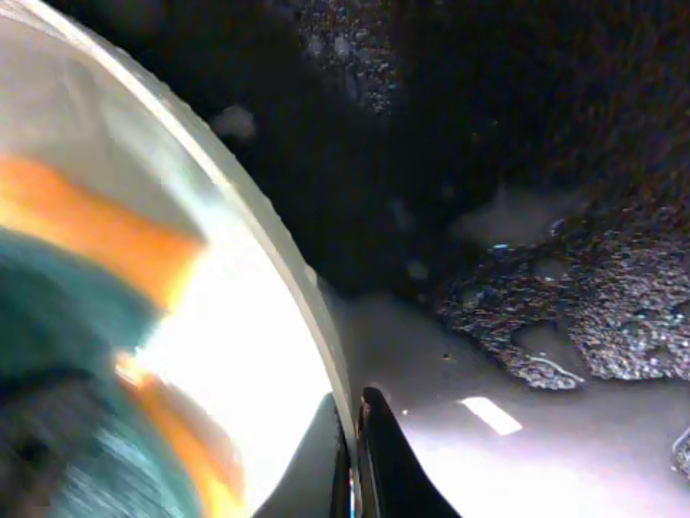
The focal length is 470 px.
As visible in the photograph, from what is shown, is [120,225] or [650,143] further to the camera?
[120,225]

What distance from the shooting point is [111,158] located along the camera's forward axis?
94 mm

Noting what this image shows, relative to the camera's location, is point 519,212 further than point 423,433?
No

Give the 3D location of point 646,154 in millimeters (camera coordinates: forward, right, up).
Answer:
(69, 45, 15)

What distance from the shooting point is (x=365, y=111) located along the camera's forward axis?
78mm

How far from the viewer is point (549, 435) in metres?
0.093

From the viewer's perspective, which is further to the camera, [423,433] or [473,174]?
[423,433]

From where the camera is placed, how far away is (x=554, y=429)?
0.301 ft

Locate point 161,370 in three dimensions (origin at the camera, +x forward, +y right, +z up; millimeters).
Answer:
(114, -45, -27)

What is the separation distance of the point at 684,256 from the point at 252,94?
3.00 inches

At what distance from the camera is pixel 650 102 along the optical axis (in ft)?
0.217

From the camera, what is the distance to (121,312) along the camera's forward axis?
0.109 meters

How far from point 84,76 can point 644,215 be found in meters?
0.102

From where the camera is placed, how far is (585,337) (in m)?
0.083

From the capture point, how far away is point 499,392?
3.63 inches

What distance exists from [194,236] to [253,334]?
0.025 m

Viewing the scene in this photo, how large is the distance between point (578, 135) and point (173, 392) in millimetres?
104
